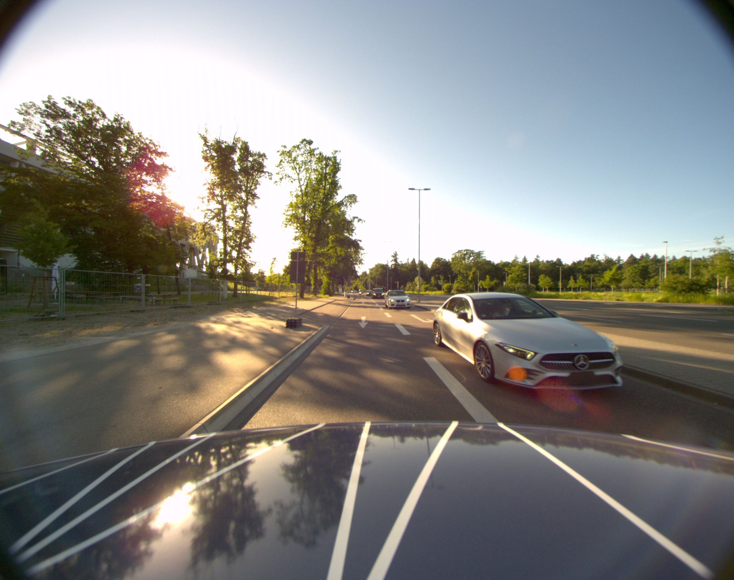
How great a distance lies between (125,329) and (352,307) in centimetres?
1758

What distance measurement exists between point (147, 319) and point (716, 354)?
61.9 feet

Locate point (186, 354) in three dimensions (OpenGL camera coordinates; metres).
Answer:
(-4.38, -1.48, -6.21)

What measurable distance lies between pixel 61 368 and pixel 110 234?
91.0ft

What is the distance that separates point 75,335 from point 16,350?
2.04 metres

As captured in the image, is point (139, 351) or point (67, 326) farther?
point (67, 326)

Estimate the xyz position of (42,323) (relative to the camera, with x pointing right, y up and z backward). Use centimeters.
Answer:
(-1209, -115, -956)

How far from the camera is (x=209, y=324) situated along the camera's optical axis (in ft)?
35.9

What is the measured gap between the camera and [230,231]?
90.7 ft

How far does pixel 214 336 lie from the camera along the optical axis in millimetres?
8453

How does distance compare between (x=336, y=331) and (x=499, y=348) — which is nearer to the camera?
(x=499, y=348)

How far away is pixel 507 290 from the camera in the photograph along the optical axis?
149 ft

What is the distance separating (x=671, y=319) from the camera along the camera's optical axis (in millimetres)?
11725

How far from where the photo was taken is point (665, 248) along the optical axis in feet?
126

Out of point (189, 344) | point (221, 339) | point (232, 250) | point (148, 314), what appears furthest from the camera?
point (232, 250)

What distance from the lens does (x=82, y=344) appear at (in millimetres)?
6887

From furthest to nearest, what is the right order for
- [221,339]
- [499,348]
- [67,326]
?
1. [67,326]
2. [221,339]
3. [499,348]

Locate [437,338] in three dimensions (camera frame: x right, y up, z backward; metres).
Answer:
(1.82, -1.21, -6.85)

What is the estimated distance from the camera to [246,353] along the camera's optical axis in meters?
6.26

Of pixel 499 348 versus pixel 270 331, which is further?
pixel 270 331

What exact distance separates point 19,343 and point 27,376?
13.3 ft

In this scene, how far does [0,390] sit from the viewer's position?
152 inches

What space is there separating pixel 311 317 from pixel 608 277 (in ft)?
182
